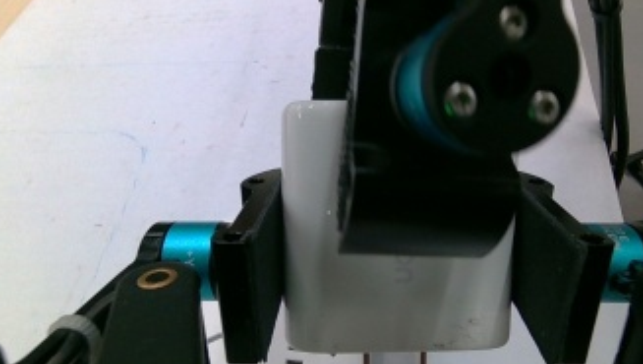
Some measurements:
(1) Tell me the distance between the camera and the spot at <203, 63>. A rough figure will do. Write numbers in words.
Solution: fourteen inches
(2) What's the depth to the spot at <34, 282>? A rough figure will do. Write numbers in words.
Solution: ten inches
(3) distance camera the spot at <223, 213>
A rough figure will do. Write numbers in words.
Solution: eleven inches
